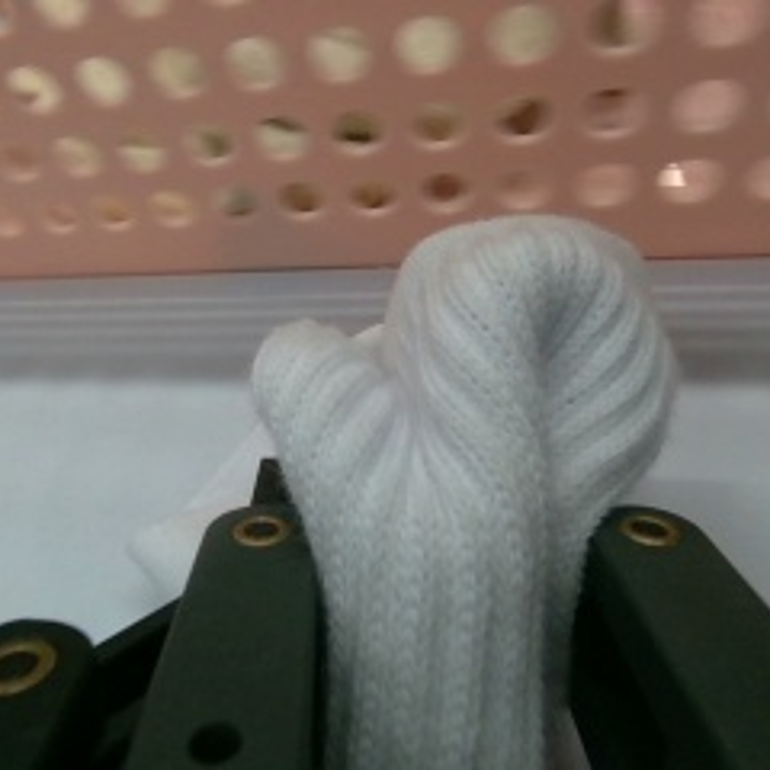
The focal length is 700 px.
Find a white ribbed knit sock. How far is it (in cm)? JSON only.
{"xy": [466, 428], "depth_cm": 7.6}
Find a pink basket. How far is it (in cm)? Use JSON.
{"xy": [40, 136], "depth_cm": 14.0}
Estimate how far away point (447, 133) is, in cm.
12.6
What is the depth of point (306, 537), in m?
0.076
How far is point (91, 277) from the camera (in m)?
0.179
